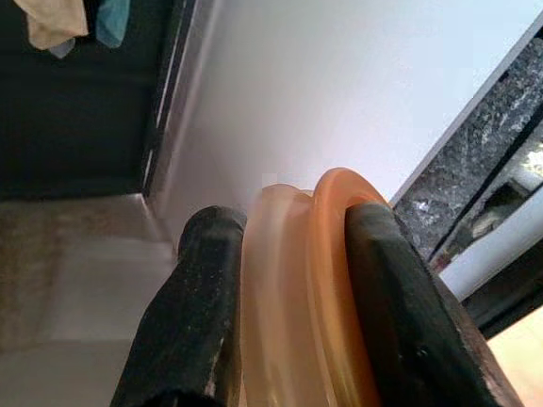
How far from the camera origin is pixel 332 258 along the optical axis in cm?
7.2

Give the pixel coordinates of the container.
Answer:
[314, 299]

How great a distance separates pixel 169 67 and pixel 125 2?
214 millimetres

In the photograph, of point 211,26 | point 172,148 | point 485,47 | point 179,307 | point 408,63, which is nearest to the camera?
point 179,307

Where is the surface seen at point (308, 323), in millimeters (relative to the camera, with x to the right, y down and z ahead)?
(6, 21, 66)

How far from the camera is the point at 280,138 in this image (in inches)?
27.16

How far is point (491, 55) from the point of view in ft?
1.294

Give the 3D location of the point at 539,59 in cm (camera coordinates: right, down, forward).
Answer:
(32.7, -17.6, 46.6)

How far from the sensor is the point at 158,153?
1142mm

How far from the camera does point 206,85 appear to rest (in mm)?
893

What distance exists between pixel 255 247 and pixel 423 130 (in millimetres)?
436

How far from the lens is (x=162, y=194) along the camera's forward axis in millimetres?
1141

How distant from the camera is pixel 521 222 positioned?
53.6 cm

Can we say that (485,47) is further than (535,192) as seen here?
No

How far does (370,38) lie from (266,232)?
50.5cm

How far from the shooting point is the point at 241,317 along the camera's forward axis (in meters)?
0.069

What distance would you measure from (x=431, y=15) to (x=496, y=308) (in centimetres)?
43.0

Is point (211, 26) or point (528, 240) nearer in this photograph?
point (528, 240)
